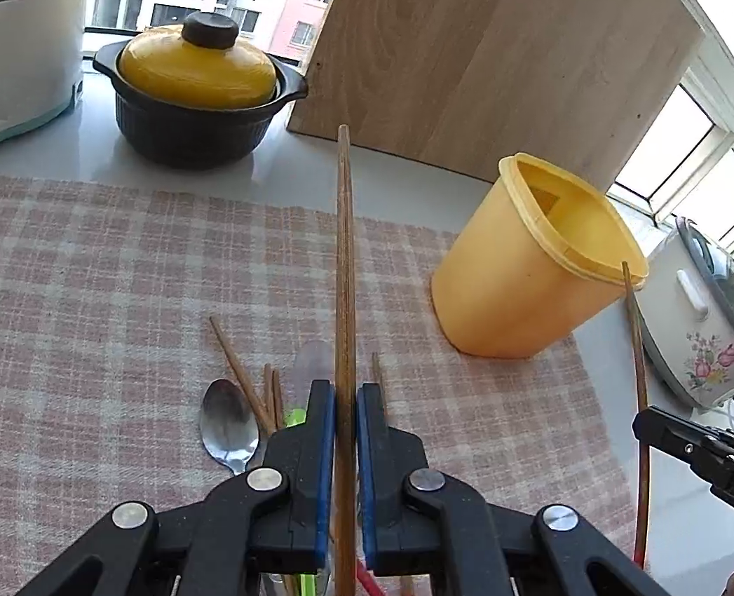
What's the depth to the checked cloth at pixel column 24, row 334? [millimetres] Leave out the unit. 207
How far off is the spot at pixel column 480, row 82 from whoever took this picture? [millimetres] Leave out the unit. 457
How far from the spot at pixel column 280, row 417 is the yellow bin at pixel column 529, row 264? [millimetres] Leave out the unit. 188
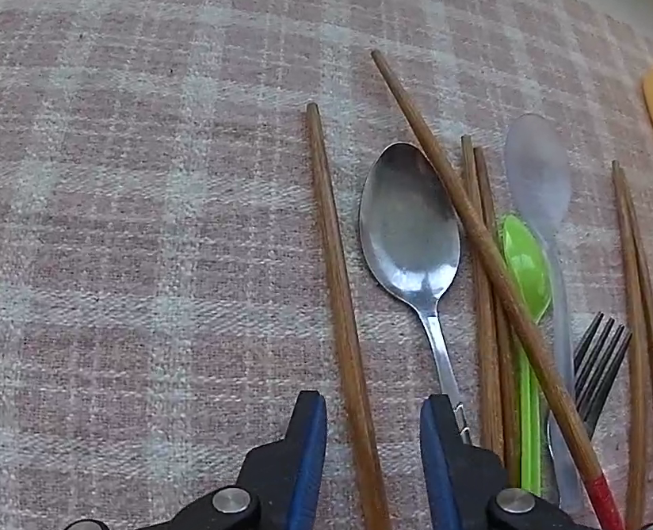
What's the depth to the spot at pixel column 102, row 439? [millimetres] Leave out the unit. 112
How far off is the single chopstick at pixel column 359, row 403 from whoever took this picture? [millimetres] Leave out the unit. 134
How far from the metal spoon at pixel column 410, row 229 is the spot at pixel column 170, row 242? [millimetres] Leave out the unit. 74
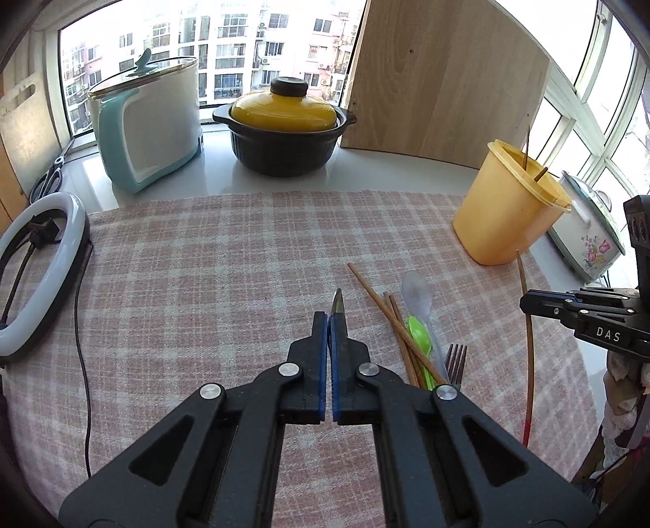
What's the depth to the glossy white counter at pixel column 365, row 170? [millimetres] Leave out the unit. 378
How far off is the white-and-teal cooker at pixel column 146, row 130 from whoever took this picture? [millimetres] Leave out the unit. 208
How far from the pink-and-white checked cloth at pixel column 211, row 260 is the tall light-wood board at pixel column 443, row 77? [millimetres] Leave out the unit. 482
